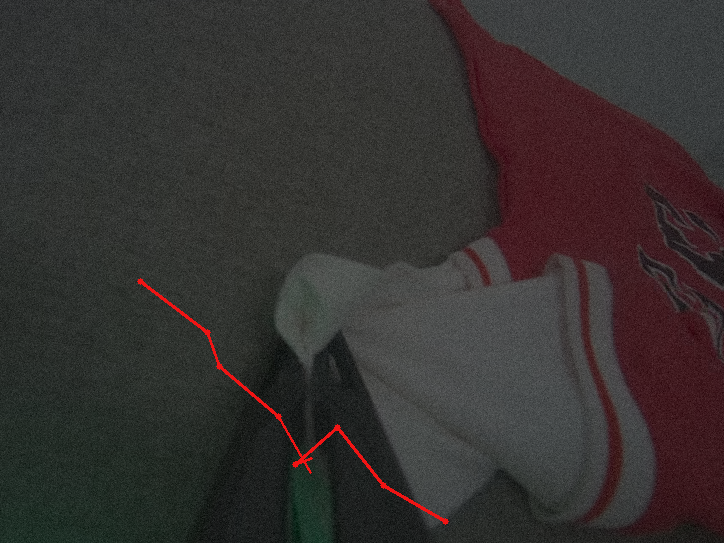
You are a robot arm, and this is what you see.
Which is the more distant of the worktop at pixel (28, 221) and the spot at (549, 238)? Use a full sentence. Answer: In terms of distance to the camera, between the worktop at pixel (28, 221) and the spot at (549, 238) the larger belongs to the spot at (549, 238).
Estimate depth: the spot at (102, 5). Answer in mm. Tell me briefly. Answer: The spot at (102, 5) appears at a camera distance of 122mm.
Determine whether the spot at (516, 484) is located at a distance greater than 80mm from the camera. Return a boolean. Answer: True
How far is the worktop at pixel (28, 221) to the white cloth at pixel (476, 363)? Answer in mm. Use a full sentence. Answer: The real-world distance between the worktop at pixel (28, 221) and the white cloth at pixel (476, 363) is approximately 110mm.
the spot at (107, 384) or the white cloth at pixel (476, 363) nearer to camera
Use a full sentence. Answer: Comparing the spot at (107, 384) with the white cloth at pixel (476, 363), the nearer to the camera is the spot at (107, 384).
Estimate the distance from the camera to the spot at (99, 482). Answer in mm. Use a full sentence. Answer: Judging by eye, the spot at (99, 482) is 69mm from the camera.
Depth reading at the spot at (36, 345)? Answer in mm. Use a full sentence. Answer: From the viewpoint of this photo, the spot at (36, 345) is 73mm away.
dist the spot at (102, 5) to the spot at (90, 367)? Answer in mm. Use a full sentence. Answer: The 3D distance between the spot at (102, 5) and the spot at (90, 367) comes to 116mm.
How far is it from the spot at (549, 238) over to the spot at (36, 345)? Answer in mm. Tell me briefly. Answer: Straight-line distance, the spot at (549, 238) to the spot at (36, 345): 161mm.
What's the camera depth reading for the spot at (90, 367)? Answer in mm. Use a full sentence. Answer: The distance between the camera and the spot at (90, 367) comes out to 76mm.
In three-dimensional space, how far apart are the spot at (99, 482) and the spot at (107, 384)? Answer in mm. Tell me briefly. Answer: The spot at (99, 482) and the spot at (107, 384) are 18mm apart.
